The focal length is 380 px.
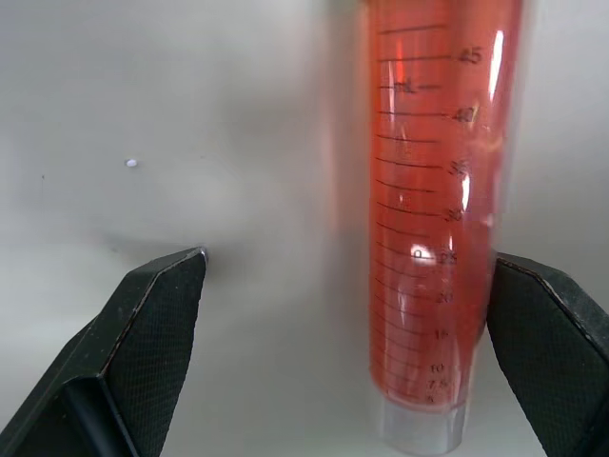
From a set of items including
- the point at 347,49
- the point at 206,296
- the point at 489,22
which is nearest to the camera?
the point at 489,22

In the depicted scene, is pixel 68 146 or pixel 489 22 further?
pixel 68 146

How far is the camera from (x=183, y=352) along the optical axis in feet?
0.274

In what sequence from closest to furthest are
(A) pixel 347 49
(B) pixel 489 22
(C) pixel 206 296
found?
(B) pixel 489 22 < (A) pixel 347 49 < (C) pixel 206 296

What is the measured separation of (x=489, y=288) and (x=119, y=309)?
79mm

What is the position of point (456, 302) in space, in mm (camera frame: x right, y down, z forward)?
(32, 15, 79)

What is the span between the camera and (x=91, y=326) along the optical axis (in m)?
0.063

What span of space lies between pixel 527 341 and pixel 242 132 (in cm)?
7.6

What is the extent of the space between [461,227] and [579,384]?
3.2 cm

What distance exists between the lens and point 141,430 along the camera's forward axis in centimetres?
6.5

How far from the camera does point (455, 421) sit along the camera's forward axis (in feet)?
0.318

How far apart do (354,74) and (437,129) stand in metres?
0.026

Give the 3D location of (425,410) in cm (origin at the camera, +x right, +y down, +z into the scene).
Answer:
(3.0, 4.5, 9.3)

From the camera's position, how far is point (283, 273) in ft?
0.334

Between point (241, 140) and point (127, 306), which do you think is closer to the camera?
point (127, 306)

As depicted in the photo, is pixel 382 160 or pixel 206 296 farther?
pixel 206 296

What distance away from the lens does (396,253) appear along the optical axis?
0.080 metres

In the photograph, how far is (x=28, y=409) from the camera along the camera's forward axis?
52 millimetres

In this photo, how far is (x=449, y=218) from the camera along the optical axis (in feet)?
0.235

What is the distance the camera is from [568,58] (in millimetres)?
80

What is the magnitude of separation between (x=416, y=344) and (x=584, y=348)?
0.106 ft

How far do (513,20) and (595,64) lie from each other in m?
0.032

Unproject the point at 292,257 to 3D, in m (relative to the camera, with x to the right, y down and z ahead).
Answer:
(-0.003, 0.007, 0.100)
